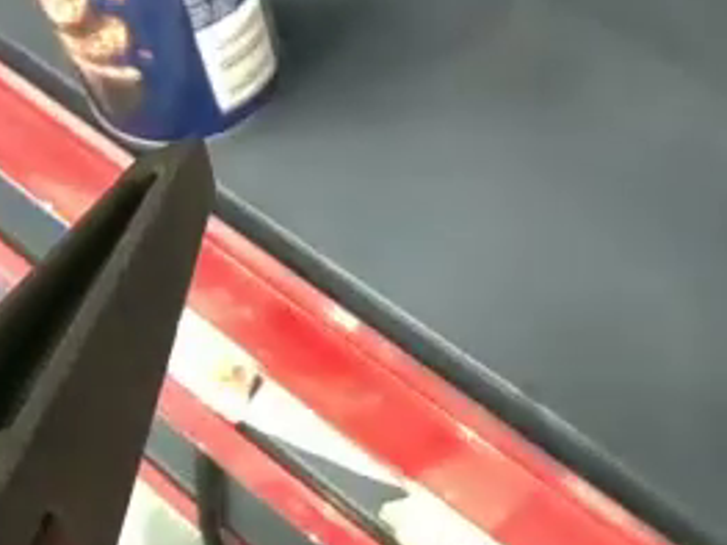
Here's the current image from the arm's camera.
Compute the depth of the surface at x=476, y=264 in camera coordinates. Answer in millimeters.
Answer: 260
Checking: how far is the surface at x=310, y=134 from my camera right now in millimeters?
Answer: 291
Could you tell me how far apart the surface at x=261, y=203 and the surface at x=369, y=399 really are in millimeters?
Answer: 68
What is the depth value of the surface at x=487, y=416 in millimeters?
Answer: 240
Checking: how far is the surface at x=507, y=361 from my camera right now in millimeters?
Answer: 244
